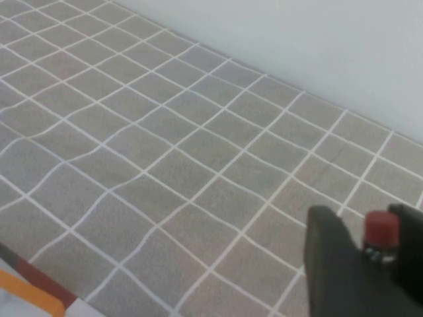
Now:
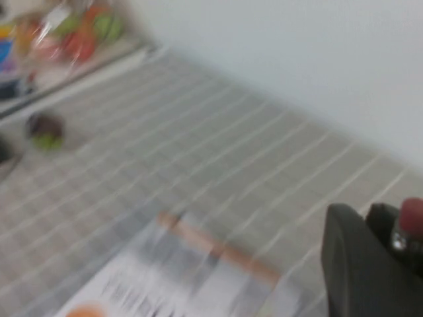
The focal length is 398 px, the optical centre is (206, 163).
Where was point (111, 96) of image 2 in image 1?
out of view
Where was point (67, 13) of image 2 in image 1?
out of view
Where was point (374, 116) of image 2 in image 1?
[258, 17]
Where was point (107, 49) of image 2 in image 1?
out of view
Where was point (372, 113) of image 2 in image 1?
[255, 11]
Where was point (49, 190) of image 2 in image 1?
out of view
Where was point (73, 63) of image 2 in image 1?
out of view
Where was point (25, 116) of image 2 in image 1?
out of view
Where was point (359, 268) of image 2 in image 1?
on the gripper
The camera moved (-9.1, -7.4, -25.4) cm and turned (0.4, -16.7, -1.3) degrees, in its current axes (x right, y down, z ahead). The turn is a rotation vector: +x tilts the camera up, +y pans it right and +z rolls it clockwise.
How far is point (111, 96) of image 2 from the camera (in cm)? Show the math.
In image 1: out of view, so can't triangulate
Depth by eye ≈ 86.8 cm
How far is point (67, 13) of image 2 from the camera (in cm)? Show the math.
In image 1: out of view, so can't triangulate
Depth by eye ≈ 102.1 cm
